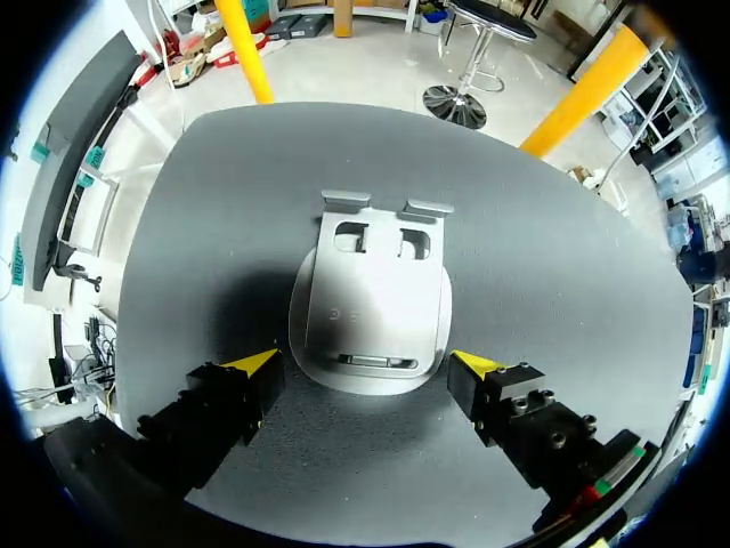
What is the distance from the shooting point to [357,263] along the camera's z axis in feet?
0.351

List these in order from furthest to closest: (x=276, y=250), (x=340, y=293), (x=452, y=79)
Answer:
1. (x=452, y=79)
2. (x=276, y=250)
3. (x=340, y=293)

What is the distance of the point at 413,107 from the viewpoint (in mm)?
1061

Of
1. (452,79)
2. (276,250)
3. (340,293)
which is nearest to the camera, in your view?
(340,293)

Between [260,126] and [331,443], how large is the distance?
0.695ft

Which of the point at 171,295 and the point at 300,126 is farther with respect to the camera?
the point at 300,126

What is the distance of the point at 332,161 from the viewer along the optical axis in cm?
13.6

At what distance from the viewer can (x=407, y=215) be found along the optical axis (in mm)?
112

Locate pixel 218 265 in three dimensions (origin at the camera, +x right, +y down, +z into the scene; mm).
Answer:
(-87, -2, 123)

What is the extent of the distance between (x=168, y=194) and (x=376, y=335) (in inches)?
7.00

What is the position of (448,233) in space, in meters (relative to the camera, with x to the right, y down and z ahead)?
(0.047, -0.020, 0.131)

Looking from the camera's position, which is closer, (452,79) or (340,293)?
(340,293)

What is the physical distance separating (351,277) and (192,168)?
0.149m

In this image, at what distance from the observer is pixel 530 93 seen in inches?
46.74

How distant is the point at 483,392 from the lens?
6.8 centimetres

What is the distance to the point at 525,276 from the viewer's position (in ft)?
0.422

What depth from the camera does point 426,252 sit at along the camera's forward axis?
124 millimetres

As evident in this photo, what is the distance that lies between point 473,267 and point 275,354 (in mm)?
114

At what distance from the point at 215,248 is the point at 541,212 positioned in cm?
21.9

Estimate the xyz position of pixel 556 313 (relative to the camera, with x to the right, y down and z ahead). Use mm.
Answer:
(129, 31, 125)

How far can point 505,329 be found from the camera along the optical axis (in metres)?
0.123

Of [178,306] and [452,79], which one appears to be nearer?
[178,306]
